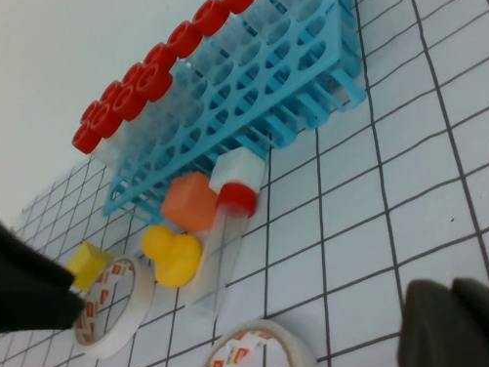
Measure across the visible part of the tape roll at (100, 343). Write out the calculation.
True size ≈ 8.8 cm
Edge pixels: (91, 355), (138, 260)
Size in pixels = sqrt((138 - 91)^2 + (355 - 260)^2) = 106 px
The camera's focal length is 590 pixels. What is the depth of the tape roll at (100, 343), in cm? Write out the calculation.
Depth = focal length * true size / size in pixels = 590 * 8.8 / 106 = 49.0 cm
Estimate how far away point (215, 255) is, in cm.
47.3
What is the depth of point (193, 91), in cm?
52.3
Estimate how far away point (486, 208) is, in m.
0.324
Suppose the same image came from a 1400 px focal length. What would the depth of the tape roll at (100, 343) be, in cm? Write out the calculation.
Depth = focal length * true size / size in pixels = 1400 * 8.8 / 106 = 116.2 cm
